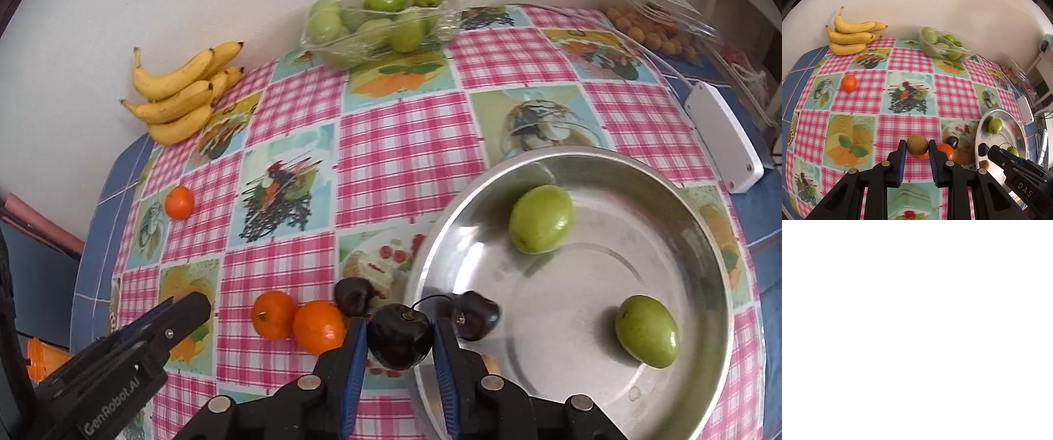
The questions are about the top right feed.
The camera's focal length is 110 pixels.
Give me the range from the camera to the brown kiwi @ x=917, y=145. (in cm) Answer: 11.2
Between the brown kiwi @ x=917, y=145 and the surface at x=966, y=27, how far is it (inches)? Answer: 18.3
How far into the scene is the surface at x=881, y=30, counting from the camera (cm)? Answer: 30.4
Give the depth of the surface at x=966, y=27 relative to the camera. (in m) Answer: 0.313
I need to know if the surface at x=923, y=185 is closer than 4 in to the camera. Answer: No
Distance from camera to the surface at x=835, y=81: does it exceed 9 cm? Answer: Yes
